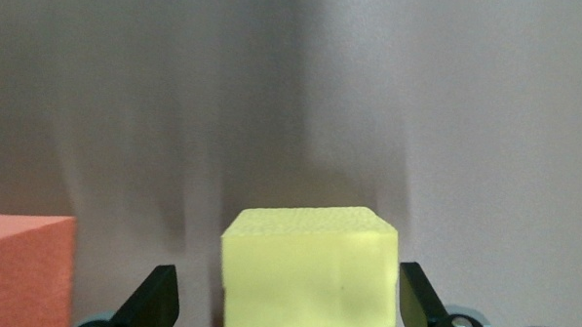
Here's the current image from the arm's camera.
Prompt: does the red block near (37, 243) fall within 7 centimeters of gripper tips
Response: no

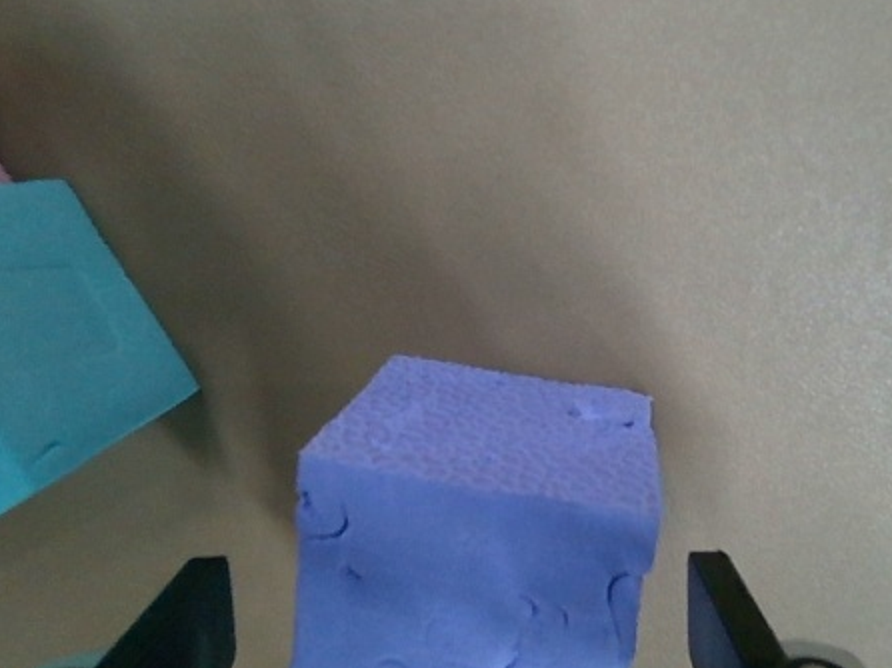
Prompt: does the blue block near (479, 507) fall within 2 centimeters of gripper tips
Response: no

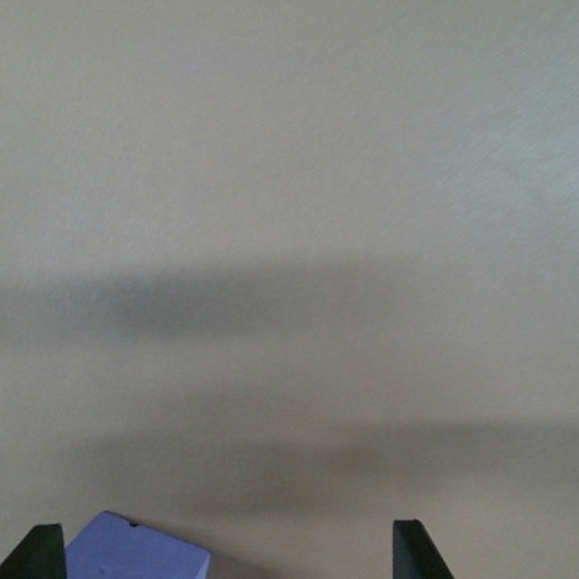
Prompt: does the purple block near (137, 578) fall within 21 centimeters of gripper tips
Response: yes

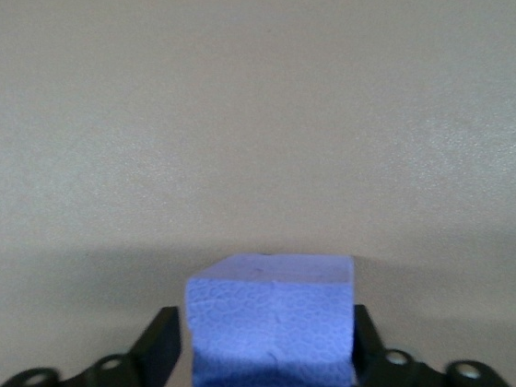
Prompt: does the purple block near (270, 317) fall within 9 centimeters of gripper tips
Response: yes

